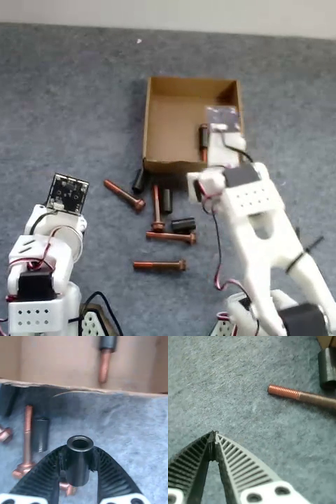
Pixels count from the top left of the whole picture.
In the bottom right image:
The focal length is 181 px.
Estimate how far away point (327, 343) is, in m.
0.163
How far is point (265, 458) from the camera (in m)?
0.155
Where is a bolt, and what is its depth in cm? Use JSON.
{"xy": [309, 397], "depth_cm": 15.5}
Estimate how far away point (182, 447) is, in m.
0.181
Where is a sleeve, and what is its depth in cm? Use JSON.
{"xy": [330, 367], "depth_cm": 15.5}
